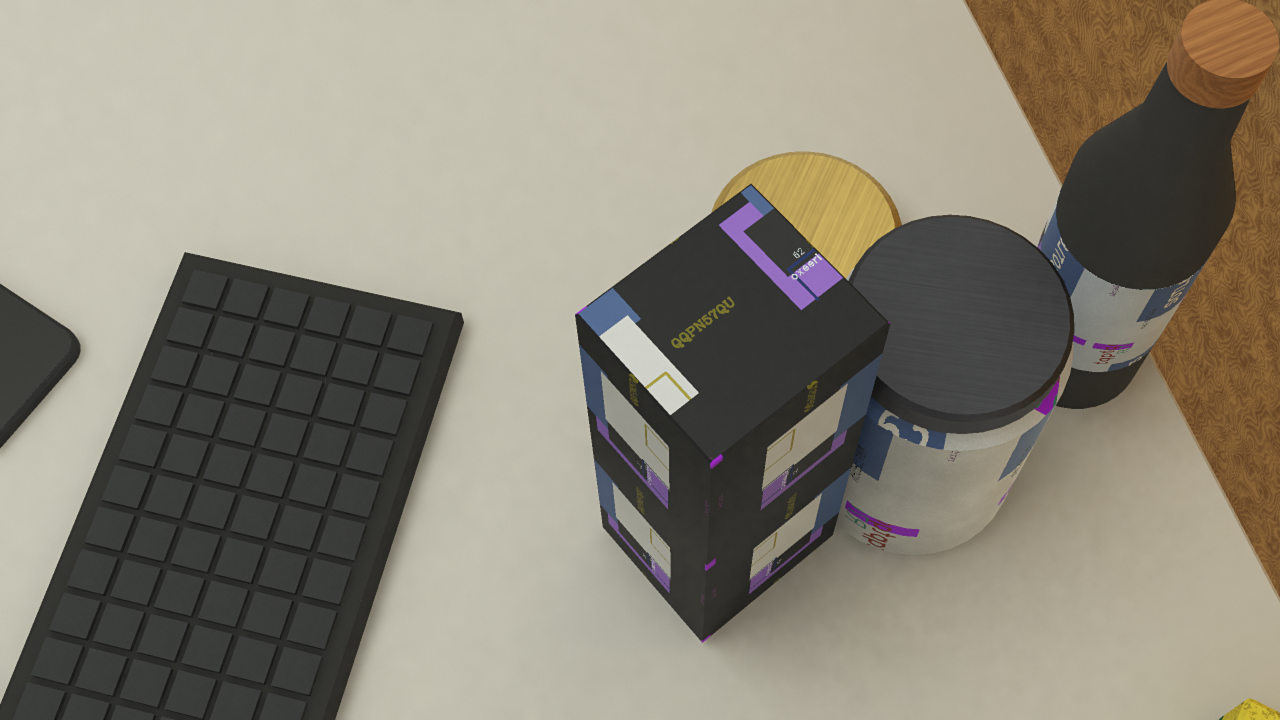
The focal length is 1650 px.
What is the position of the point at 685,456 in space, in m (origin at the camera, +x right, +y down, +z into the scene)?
(0.014, 0.030, 0.506)

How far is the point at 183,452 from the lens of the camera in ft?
2.288

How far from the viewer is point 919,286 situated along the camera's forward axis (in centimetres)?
57.8

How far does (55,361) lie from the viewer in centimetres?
72.6

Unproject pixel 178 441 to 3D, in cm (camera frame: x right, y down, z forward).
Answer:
(-19.5, 3.4, 69.9)

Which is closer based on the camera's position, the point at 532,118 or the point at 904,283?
the point at 904,283

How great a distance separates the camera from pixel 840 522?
68.5 cm

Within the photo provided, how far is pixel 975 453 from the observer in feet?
1.896

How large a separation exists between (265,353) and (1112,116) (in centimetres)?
51.3

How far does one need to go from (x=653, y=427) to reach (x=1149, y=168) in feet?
0.645

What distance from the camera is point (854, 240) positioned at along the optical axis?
28.01 inches

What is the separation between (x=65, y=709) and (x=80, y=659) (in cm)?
2.0

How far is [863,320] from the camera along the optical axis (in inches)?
19.86

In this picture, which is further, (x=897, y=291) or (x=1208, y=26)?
(x=897, y=291)

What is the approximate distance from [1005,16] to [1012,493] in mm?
456

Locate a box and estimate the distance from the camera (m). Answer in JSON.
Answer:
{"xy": [727, 406], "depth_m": 0.494}

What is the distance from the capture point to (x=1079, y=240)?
606 mm

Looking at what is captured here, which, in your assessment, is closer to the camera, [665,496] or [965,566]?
[665,496]
